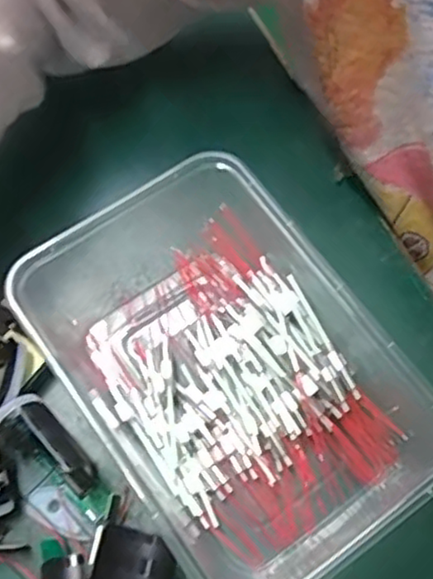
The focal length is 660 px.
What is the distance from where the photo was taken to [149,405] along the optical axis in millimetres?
287

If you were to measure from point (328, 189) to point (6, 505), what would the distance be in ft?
0.710

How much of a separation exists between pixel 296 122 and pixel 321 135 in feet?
0.055

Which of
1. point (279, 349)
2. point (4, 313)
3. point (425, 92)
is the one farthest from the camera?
point (4, 313)

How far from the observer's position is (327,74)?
0.956 feet

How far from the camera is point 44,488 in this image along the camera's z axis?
279 mm

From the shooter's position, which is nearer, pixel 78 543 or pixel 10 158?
pixel 78 543

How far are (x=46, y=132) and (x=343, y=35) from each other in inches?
6.06

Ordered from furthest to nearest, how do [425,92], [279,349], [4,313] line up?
[4,313], [279,349], [425,92]

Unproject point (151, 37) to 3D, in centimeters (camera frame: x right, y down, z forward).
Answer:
(-3.2, -12.4, 34.3)

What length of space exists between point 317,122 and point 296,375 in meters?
0.157

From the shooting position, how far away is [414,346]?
0.309 metres

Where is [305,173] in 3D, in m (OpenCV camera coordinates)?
(0.048, -0.061, 0.353)

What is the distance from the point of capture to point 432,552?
264 mm

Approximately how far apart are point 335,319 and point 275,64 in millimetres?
170

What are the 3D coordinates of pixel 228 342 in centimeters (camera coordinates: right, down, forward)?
(0.6, 2.4, 29.3)

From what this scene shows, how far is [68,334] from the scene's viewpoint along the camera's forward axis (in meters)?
0.307

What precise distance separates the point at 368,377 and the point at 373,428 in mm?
21

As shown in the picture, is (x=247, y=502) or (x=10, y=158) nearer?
(x=247, y=502)

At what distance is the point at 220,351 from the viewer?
29.3 centimetres

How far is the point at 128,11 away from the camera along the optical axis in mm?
322

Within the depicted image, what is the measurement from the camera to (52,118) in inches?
13.53
